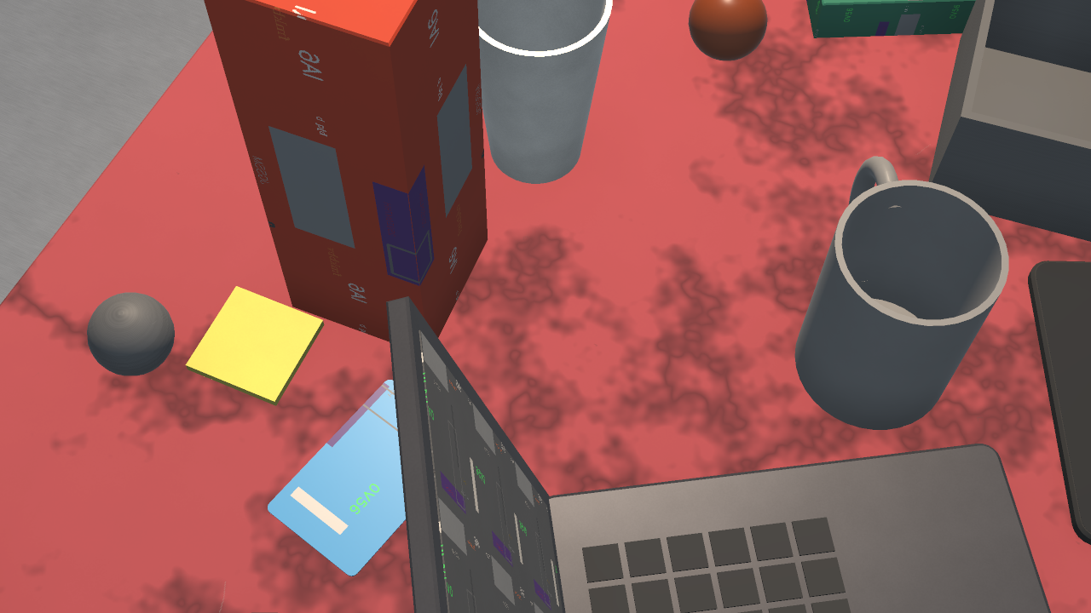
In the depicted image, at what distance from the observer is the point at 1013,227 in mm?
715

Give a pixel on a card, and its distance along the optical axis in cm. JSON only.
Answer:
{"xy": [349, 488], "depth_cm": 63.7}

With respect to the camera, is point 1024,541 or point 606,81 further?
point 606,81

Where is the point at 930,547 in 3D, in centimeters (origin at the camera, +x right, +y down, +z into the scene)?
(17.1, 10.7, 61.4)

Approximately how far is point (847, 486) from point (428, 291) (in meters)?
0.211

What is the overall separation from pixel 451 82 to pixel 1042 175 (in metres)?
0.310

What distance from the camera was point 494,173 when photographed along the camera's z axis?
728 mm

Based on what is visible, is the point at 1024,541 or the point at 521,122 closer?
the point at 1024,541

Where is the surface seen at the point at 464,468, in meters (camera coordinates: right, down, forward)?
(-0.028, 0.056, 0.475)

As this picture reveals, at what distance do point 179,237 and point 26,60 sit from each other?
133.2 centimetres

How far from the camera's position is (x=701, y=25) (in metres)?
0.742

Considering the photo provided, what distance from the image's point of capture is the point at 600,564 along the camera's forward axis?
607 millimetres

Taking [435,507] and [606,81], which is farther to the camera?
[606,81]

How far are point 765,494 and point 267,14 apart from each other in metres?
0.306

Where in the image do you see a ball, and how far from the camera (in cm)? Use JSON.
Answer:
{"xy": [130, 334], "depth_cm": 63.5}

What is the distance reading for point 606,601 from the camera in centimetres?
59.9

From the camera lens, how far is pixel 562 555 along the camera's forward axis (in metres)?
0.610

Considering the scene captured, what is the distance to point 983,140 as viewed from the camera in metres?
0.674

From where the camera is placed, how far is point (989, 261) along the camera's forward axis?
0.602 meters
